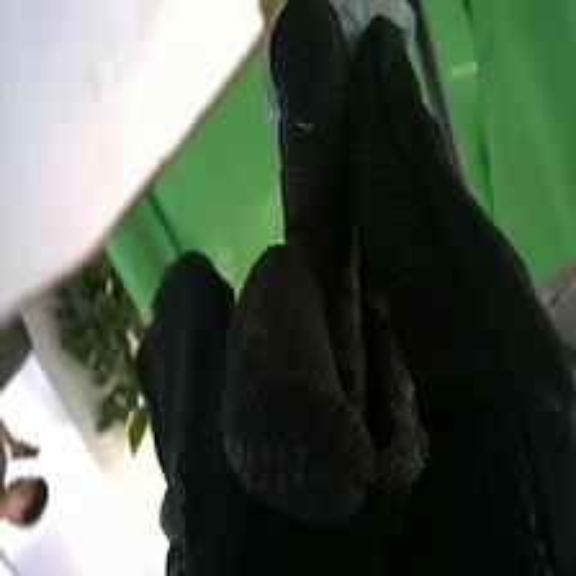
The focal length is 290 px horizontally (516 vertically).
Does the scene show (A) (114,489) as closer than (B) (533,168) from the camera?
No

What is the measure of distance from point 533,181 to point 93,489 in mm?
3304

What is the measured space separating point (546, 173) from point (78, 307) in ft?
10.40

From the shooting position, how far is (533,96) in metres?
1.20

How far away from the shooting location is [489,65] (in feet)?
3.85

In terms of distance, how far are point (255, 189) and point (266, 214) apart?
0.08 meters

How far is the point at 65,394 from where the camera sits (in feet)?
7.93

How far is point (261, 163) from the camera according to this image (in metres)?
1.26

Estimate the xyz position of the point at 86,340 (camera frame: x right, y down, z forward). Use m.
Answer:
(-1.797, 0.270, 2.529)

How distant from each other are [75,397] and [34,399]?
0.27 metres

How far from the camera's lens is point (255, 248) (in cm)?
132.8

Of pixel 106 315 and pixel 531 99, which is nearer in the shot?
pixel 531 99

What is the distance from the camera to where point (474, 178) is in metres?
1.27

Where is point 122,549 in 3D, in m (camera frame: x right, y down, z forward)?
(-1.532, 1.344, 2.614)

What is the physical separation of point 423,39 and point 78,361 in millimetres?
3051

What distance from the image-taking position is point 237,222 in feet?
4.28

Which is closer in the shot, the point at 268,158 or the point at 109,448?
the point at 268,158

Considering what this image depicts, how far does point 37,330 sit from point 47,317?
0.314 ft

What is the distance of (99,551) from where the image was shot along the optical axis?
2.59 metres

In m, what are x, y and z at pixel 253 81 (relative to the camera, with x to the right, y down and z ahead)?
(-0.154, -0.474, 1.191)

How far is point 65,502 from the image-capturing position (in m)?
2.50
